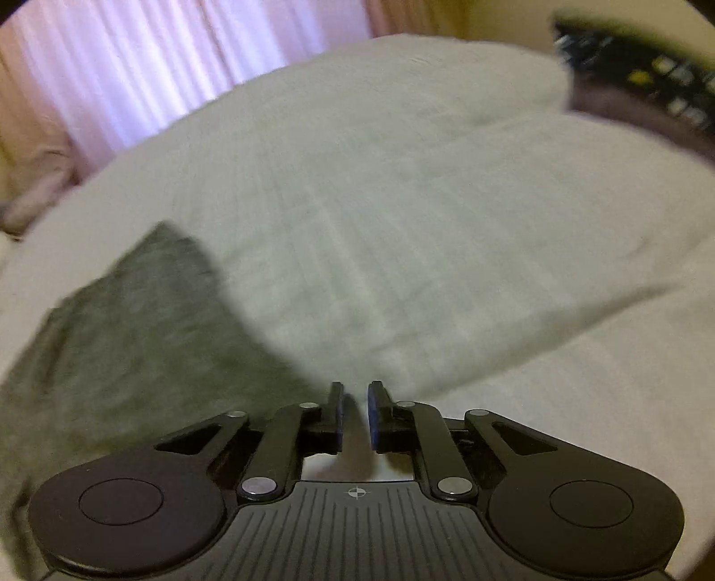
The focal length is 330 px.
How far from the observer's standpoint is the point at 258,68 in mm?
1532

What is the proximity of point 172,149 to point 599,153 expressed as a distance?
2.686ft

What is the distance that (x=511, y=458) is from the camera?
0.202 ft

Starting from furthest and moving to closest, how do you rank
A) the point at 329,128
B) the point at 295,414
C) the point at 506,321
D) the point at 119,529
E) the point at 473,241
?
1. the point at 329,128
2. the point at 473,241
3. the point at 506,321
4. the point at 295,414
5. the point at 119,529

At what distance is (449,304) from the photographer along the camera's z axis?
18.2 centimetres

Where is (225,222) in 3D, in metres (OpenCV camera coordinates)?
(-0.122, -0.088, 0.315)

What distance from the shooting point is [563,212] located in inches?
8.09

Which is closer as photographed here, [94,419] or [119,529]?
[119,529]

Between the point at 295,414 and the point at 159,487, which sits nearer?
the point at 159,487

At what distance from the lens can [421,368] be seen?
16.2 cm

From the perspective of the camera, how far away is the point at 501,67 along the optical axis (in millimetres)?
458

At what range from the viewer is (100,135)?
4.637ft

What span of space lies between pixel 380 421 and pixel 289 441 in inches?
1.28

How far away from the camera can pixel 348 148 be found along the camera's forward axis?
1.161 ft

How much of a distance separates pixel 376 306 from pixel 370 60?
795 mm

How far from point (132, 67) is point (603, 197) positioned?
219.7cm

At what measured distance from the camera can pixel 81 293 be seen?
31.8 centimetres

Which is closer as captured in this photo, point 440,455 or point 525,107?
point 440,455

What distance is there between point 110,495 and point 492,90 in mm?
578

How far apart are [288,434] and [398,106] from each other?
0.478 meters

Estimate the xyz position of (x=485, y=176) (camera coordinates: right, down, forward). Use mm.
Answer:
(123, -116, 257)

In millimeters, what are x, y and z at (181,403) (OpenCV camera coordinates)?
(-102, 58, 183)

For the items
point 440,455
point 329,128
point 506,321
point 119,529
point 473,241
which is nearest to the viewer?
point 119,529
